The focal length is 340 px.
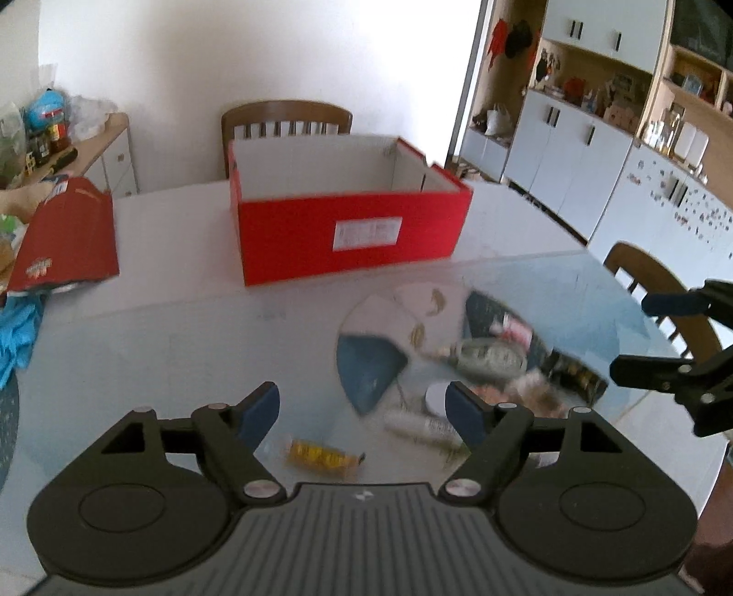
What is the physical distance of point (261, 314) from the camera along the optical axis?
34.6cm

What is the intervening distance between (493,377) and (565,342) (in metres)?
0.145

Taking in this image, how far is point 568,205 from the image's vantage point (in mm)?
2006

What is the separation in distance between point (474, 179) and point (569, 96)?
1115 millimetres

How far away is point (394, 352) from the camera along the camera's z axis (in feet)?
1.092

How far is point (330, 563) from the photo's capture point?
41 millimetres

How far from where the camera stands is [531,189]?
7.523 feet

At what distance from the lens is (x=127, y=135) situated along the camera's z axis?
0.830 m

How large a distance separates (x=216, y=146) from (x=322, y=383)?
3.564 feet

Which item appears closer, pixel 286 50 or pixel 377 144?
pixel 377 144

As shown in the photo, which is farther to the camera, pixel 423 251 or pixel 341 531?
pixel 423 251

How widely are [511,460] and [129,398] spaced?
12.10 inches

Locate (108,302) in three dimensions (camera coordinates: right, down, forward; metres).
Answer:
(-0.299, -0.005, 0.323)

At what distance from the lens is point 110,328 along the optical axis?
299mm

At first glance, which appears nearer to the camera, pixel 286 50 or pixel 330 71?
pixel 286 50

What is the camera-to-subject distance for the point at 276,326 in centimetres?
33.8

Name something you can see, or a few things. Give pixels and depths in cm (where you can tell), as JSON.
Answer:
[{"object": "red lid", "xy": [64, 238]}, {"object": "yellow packet", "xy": [321, 454], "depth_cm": 23.2}, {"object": "red box", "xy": [353, 238], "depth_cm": 37.6}, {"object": "table", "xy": [183, 330], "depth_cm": 31.5}]

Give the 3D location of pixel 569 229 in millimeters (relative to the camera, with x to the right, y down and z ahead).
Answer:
(1485, -555, 2108)
